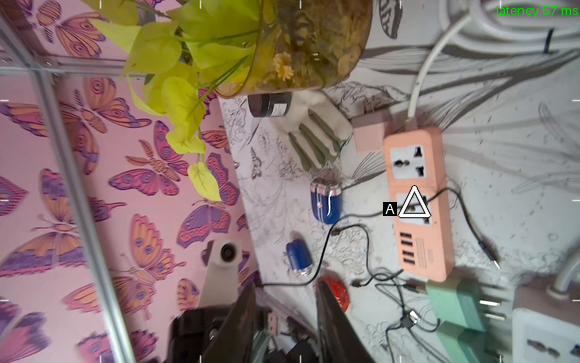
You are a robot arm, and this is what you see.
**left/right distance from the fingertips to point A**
From here, 14.2 centimetres to the right.

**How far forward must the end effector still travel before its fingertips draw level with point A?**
Around 13.1 centimetres to go.

